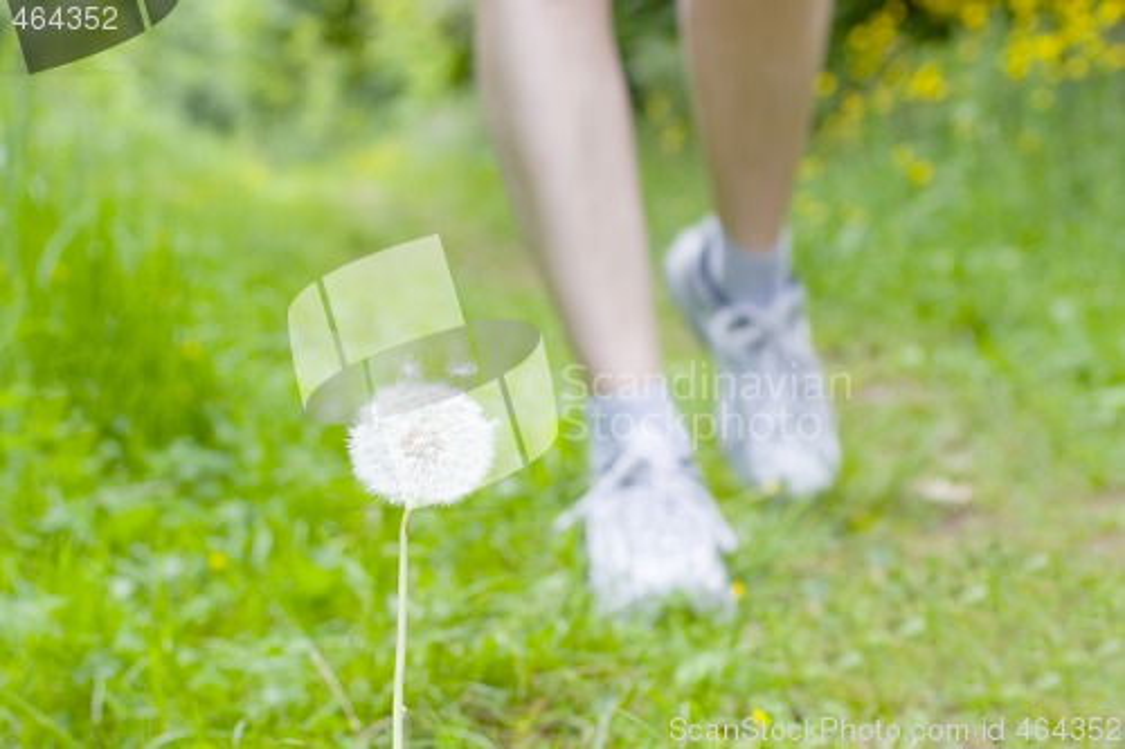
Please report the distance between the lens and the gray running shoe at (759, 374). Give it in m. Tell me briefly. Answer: The camera is separated from the gray running shoe at (759, 374) by 1.41 m.
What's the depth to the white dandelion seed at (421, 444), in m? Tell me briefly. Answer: Looking through the camera, the white dandelion seed at (421, 444) is about 0.76 m away.
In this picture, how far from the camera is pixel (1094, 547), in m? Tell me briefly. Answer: Along the camera's viewing axis, pixel (1094, 547) is 1.27 m out.
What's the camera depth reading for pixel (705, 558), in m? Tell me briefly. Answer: Pixel (705, 558) is at a depth of 1.15 m.
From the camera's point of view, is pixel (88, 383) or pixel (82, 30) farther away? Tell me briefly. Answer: Of pixel (82, 30) and pixel (88, 383), the more distant from the viewpoint is pixel (88, 383).
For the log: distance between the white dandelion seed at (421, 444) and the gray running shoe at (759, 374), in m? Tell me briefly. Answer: Straight-line distance, the white dandelion seed at (421, 444) to the gray running shoe at (759, 374): 0.67 m.
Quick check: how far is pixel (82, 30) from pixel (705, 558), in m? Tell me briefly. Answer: From pixel (82, 30) to pixel (705, 558) it is 0.44 m.
